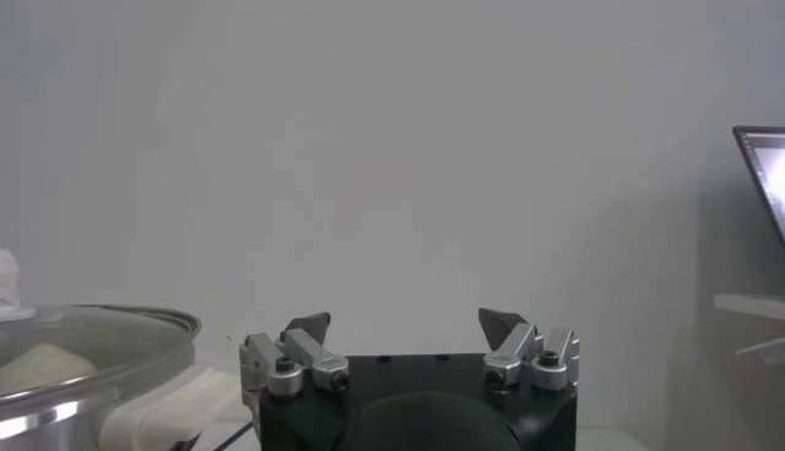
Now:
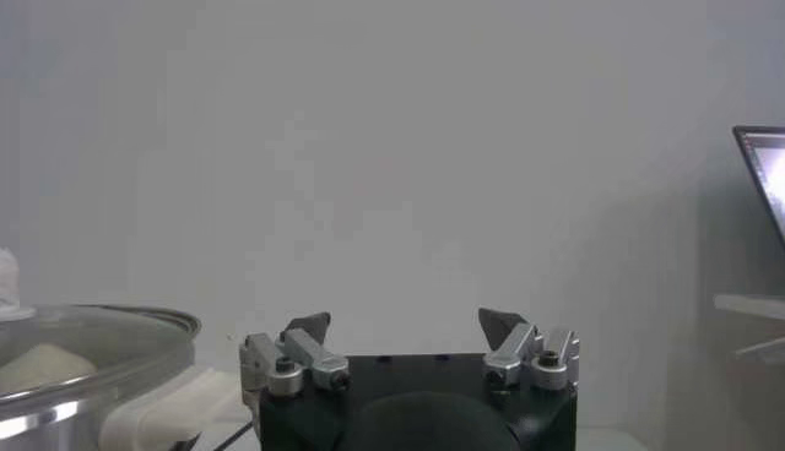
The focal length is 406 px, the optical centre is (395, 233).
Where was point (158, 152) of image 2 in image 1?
[170, 232]
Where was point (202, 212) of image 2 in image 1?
[216, 289]
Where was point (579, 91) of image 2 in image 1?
[582, 142]
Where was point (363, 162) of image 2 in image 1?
[372, 228]
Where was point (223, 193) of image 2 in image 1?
[235, 268]
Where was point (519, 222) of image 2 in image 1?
[533, 277]
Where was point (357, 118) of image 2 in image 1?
[363, 185]
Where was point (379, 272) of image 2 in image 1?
[396, 337]
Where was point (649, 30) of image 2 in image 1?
[645, 77]
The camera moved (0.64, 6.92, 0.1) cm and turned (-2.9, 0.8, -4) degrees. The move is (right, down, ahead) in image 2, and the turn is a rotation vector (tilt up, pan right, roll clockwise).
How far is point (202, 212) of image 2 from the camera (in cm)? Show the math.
In image 1: (216, 289)
Lens distortion: small
Corrected for the turn = (216, 289) rotated by (2.9, -0.8, 4) degrees = (207, 256)
Disparity in y = 256 - 212 = 44 px
Pixels from centre = 256 - 233 = 23 px
Depth = (focal length · move down - pixels from centre · move ahead) / disparity = (406 · 6.92 - 23 · 0.1) / 44 = (2809.52 - 2.3) / 44 = 2807.22 / 44 = 63.8 cm
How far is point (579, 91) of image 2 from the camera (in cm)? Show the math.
In image 1: (582, 142)
Lens distortion: small
Corrected for the turn = (582, 142) rotated by (2.9, -0.8, 4) degrees = (584, 134)
Disparity in y = 134 - 91 = 43 px
Pixels from centre = 134 - 233 = -99 px
Depth = (focal length · move down - pixels from centre · move ahead) / disparity = (406 · 6.92 - (-99) · 0.1) / 43 = (2809.52 - (-9.9)) / 43 = 2819.42 / 43 = 65.6 cm
